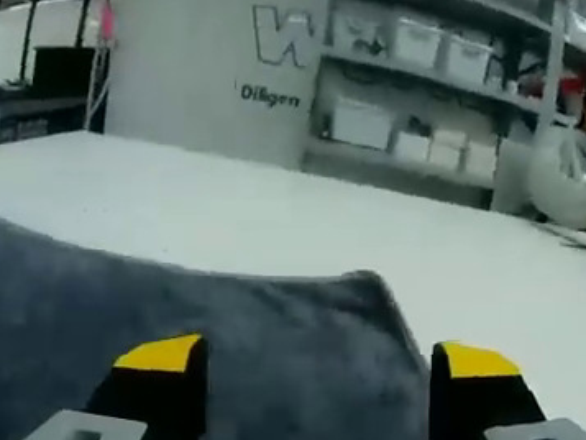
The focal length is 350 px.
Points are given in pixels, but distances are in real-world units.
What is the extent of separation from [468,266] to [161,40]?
267.3 centimetres

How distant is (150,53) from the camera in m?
2.348

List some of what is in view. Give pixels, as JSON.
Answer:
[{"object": "towel", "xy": [9, 319]}]

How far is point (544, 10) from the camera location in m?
1.753

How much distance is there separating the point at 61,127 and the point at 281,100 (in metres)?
1.902

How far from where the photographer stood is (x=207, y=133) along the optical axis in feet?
8.669

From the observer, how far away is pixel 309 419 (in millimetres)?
213

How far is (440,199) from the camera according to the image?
2.557 metres

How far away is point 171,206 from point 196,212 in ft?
0.150

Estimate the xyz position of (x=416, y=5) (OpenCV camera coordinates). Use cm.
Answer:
(89.0, -154.5, 206.5)

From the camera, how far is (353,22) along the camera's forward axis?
6.034ft

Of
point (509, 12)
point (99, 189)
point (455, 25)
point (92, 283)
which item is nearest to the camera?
point (92, 283)

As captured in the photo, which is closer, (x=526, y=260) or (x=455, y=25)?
(x=526, y=260)

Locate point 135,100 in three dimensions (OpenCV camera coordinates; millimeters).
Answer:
(-1285, -930, 2484)

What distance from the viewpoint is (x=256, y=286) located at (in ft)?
1.183

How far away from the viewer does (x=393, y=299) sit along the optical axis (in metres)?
0.336

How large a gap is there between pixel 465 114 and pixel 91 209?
263.1cm

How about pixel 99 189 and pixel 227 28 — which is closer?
pixel 99 189
